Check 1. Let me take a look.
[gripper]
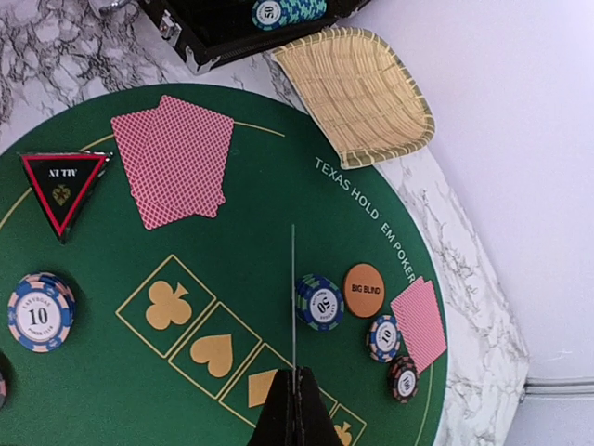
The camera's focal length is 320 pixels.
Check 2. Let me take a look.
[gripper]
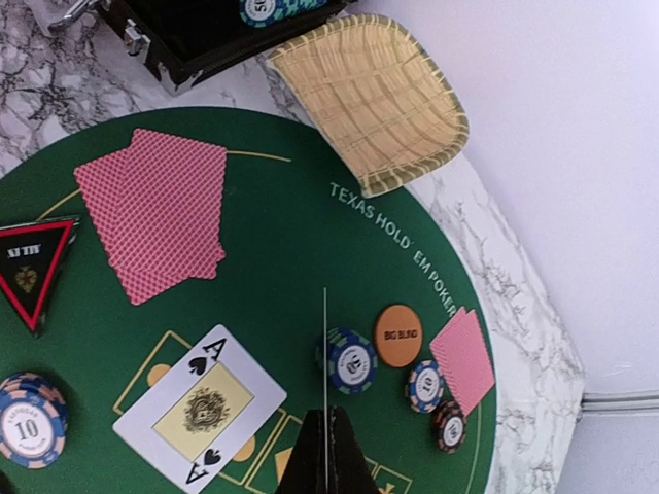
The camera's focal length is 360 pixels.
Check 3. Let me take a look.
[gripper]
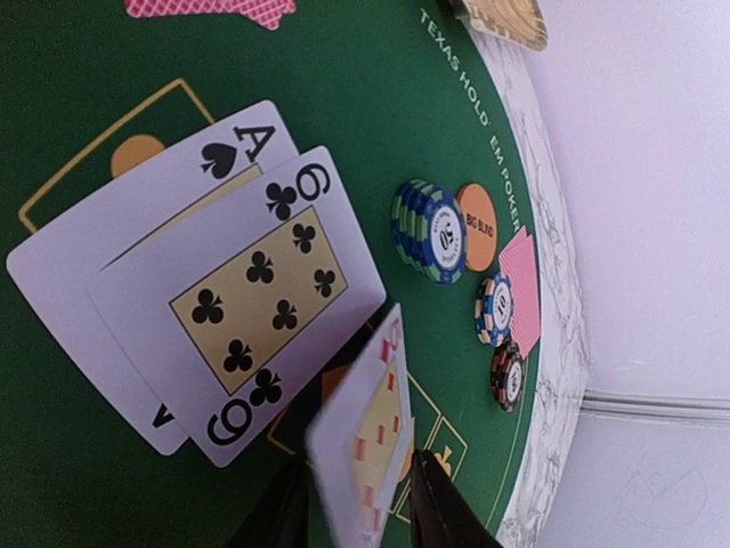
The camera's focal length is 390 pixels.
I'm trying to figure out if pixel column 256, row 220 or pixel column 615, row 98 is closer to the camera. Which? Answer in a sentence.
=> In the comparison between pixel column 256, row 220 and pixel column 615, row 98, the closer to the camera is pixel column 256, row 220.
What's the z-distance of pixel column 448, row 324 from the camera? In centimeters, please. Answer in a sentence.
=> By my estimate, pixel column 448, row 324 is 19.0 cm from the camera.
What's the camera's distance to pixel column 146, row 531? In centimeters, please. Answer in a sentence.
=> The distance from the camera to pixel column 146, row 531 is 7.8 cm.
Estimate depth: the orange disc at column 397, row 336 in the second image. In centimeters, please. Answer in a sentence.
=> The distance from the camera to the orange disc at column 397, row 336 in the second image is 26.1 cm.
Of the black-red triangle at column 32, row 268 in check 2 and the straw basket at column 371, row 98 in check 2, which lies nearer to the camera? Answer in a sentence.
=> Checking the black-red triangle at column 32, row 268 in check 2 against the straw basket at column 371, row 98 in check 2, the one with less depth is the black-red triangle.
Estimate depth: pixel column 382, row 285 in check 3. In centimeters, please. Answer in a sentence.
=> The camera sees pixel column 382, row 285 in check 3 at a depth of 15.1 cm.
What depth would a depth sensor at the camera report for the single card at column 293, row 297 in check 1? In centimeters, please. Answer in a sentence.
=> The estimated depth of the single card at column 293, row 297 in check 1 from the camera is 23.8 cm.
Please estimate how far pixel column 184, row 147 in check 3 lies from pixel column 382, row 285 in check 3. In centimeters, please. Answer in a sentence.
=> Taking depth into account, pixel column 184, row 147 in check 3 and pixel column 382, row 285 in check 3 are 8.9 cm apart.
